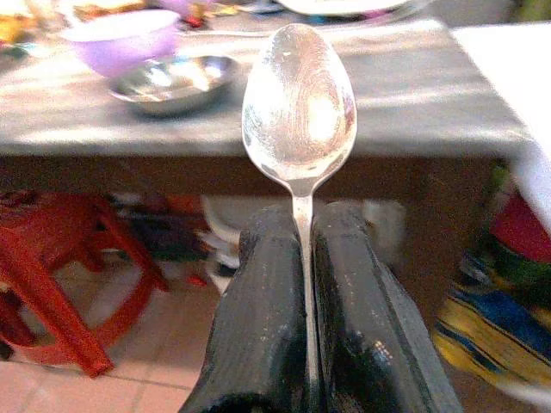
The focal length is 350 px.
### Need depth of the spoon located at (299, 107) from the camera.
11.5 cm.

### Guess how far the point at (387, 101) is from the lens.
The camera is 33.4 cm from the point at (387, 101).

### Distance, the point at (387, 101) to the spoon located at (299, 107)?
About 24.9 cm.

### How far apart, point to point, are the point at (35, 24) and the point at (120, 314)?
approx 72.1 cm

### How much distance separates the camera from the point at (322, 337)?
The depth is 7.0 cm.

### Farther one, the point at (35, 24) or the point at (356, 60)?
The point at (35, 24), by depth.

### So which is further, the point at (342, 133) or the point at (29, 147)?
I think the point at (29, 147).

